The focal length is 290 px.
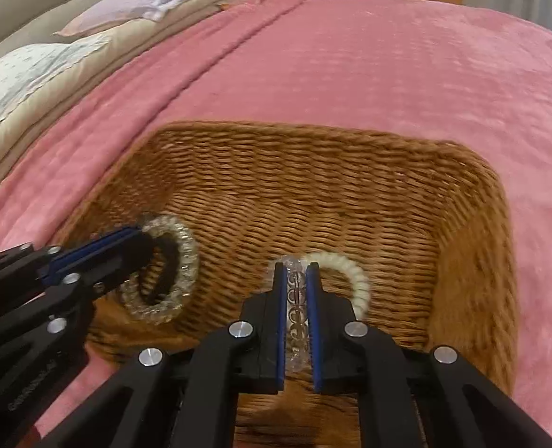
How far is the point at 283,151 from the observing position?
0.683 feet

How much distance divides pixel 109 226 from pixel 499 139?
38.2 centimetres

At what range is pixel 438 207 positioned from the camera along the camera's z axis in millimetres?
174

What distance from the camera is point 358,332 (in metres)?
0.077

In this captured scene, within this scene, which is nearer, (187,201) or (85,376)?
(85,376)

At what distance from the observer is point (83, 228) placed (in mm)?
191

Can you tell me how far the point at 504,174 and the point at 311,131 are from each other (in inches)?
7.24

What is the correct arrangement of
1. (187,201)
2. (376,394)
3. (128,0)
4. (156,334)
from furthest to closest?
(128,0) > (187,201) > (156,334) > (376,394)

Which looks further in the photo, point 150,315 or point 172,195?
point 172,195

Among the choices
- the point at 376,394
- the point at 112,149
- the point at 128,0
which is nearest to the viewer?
the point at 376,394

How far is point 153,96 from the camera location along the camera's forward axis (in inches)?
16.21

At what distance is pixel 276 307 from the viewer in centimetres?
9.2

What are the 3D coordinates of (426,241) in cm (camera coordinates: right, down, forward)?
(10.2, 1.3, 18.0)

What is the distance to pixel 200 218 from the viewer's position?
0.234 m

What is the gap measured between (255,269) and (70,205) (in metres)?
0.253

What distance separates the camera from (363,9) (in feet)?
2.175

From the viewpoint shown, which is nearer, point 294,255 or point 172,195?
point 294,255

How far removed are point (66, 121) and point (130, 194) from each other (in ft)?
1.125

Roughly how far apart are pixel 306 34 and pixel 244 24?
226 millimetres

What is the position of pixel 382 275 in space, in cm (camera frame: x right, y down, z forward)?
(6.6, 3.4, 17.3)

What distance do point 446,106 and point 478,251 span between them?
23.5 centimetres

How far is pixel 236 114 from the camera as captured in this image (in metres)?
0.340

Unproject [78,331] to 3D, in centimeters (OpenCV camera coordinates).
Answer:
(-7.0, 3.9, 7.9)
